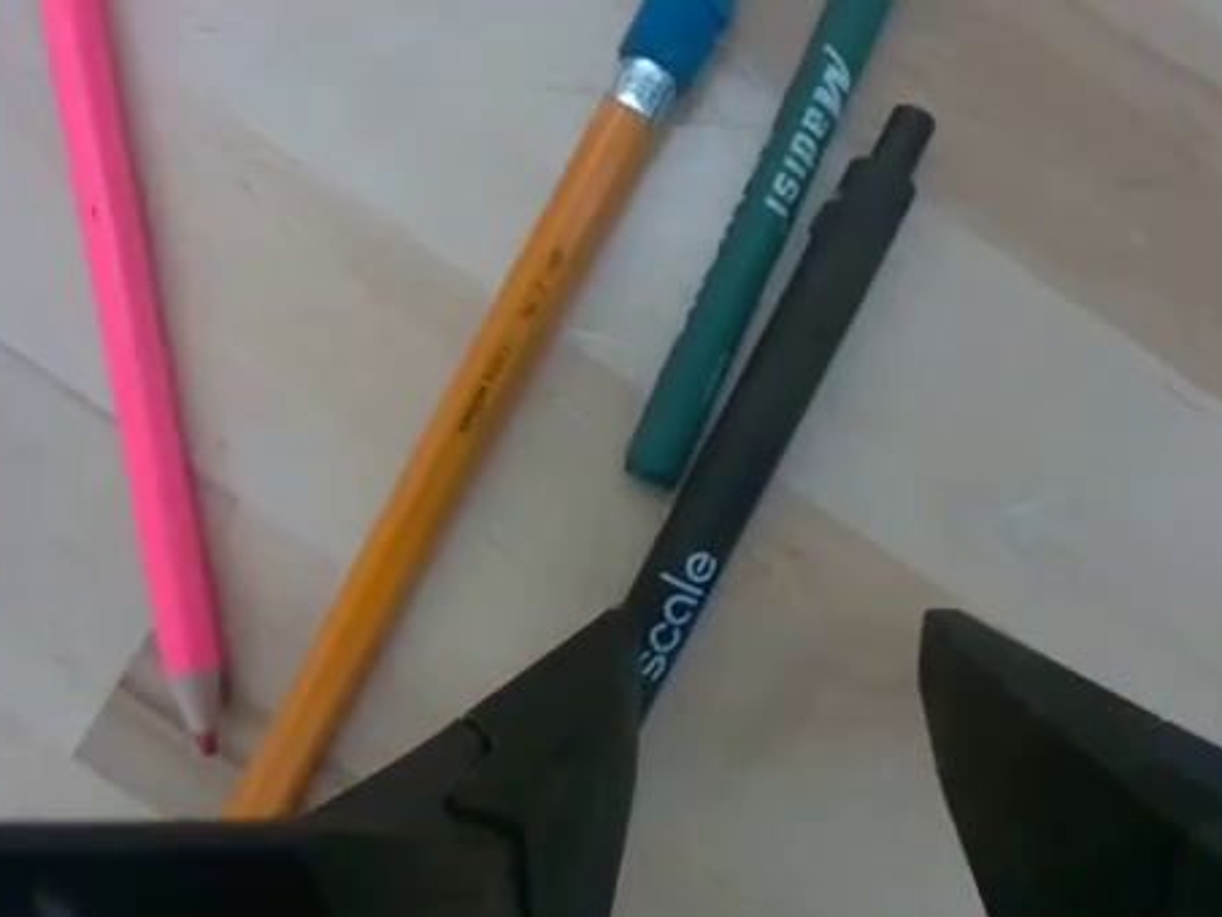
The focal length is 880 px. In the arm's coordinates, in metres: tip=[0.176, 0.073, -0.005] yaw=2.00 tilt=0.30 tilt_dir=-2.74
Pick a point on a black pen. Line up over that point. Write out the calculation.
Black pen: at (766, 407)
Spot straight below the gripper: (775, 621)
Offset right in the picture ≈ -0.002 m
Offset up in the picture ≈ 0.029 m
Picture right, in the arm's axes = (cos(yaw), sin(yaw)) = (cos(2.00), sin(2.00)) = (-0.416, 0.909)
Picture up, in the arm's axes = (-sin(yaw), cos(yaw)) = (-0.909, -0.416)
Move = offset right * picture right + offset up * picture up = -0.002 * (-0.416, 0.909) + 0.029 * (-0.909, -0.416) = (-0.026, -0.014) m
Target = tip + move = (0.176, 0.073) + (-0.026, -0.014) = (0.150, 0.059) m
Length of the move = sqrt((-0.026)^2 + (-0.014)^2) = 0.030 m
Lined up before the move (within 0.02 m)? 0.030 >= 0.02, so no
